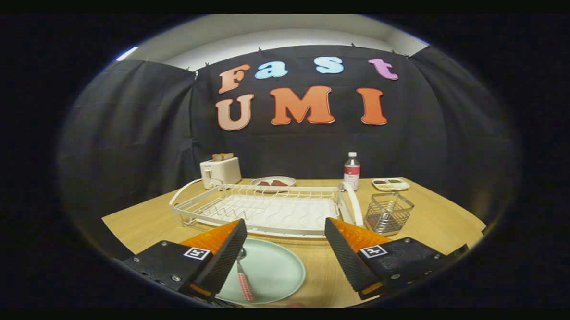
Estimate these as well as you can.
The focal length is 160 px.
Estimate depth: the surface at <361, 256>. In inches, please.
2.7 in
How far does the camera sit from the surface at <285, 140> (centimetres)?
86.8 cm
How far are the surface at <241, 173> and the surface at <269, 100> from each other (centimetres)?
54.8 cm
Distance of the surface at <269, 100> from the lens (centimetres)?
88.2 cm
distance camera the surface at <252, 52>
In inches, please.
35.6 in
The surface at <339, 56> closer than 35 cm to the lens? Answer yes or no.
No
